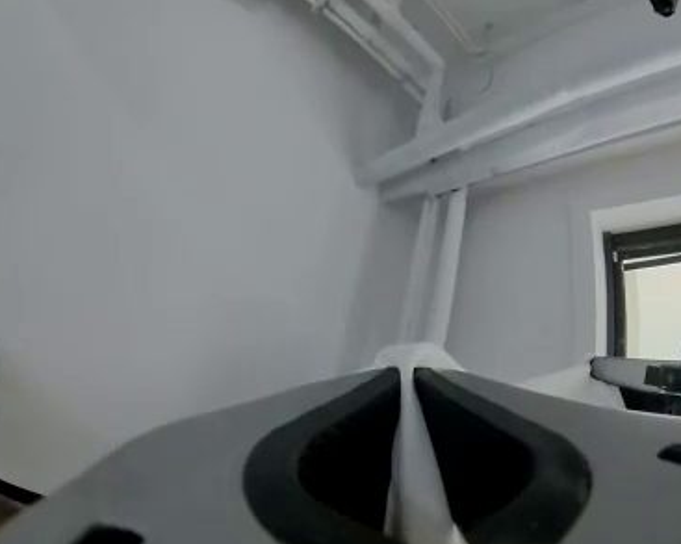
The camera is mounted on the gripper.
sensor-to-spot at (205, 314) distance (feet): 4.0
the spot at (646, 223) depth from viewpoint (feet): 2.6
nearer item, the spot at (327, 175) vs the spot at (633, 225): spot at (633, 225)
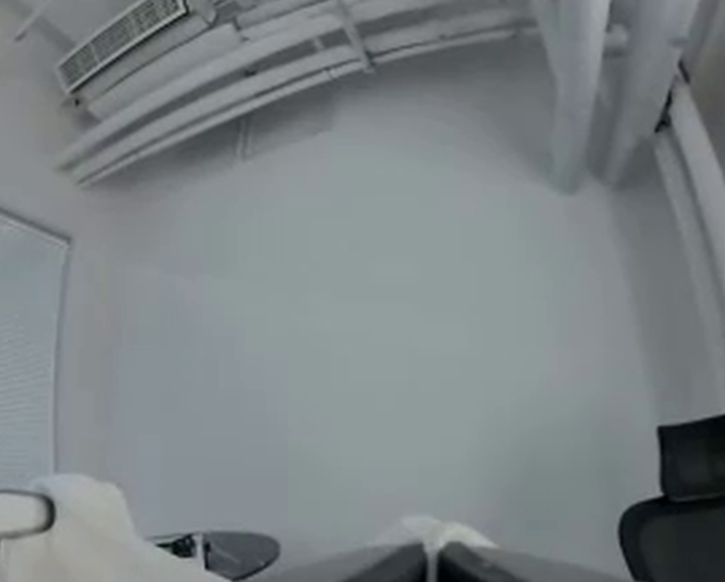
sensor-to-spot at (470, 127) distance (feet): 6.1
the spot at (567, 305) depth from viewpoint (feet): 4.8
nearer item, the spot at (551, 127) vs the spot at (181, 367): spot at (551, 127)
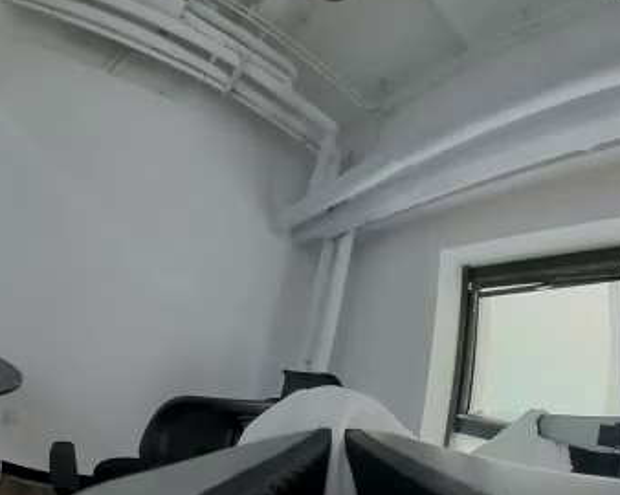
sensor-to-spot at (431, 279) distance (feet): 4.6
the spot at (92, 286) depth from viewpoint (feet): 4.7
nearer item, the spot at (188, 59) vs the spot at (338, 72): spot at (188, 59)
